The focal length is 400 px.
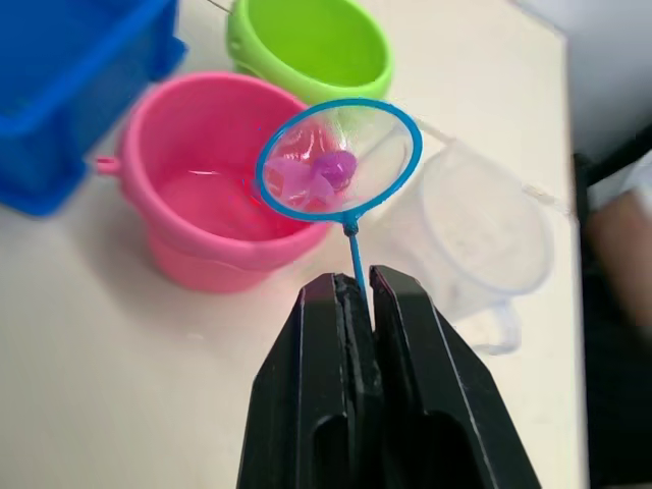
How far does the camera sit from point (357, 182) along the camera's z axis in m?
0.169

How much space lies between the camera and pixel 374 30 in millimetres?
283

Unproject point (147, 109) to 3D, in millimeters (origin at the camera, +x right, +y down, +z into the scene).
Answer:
(-87, -65, 194)

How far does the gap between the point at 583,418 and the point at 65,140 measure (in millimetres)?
423

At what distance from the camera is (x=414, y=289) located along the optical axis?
0.075 meters

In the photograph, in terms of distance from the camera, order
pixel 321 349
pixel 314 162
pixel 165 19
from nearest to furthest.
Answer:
pixel 321 349 → pixel 314 162 → pixel 165 19

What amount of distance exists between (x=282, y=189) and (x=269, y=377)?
124 mm

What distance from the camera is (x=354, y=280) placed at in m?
0.087

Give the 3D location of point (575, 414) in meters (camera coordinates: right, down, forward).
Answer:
(0.203, 0.140, 0.320)

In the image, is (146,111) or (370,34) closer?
(146,111)

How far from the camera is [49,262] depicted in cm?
23.5

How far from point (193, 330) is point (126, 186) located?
10.3 centimetres

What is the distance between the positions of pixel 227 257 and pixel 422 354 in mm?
134

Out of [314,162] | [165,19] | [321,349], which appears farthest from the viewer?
[165,19]

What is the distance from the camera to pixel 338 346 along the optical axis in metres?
0.064

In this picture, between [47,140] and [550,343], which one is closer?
[47,140]

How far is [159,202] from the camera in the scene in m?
0.179

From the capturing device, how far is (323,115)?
7.52 inches

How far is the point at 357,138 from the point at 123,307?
17.2 cm

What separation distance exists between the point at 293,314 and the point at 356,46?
273 mm

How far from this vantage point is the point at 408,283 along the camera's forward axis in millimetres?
77

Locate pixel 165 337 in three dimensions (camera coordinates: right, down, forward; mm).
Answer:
(-97, 58, 240)
